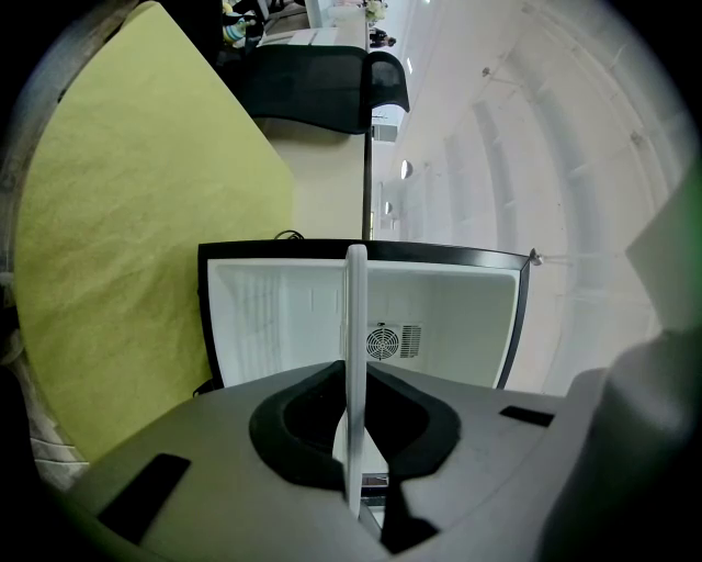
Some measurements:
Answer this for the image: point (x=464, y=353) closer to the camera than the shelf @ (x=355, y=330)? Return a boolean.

False

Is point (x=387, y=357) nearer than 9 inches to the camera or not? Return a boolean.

False

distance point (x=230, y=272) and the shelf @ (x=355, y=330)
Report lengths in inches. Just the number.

8.4

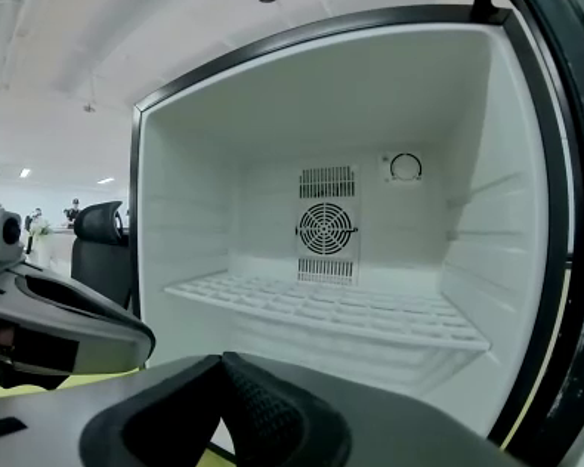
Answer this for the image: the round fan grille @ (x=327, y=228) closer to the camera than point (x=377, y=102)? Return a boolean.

False

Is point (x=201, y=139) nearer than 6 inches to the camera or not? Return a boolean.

False

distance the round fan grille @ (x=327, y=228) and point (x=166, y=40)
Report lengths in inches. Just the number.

117.7

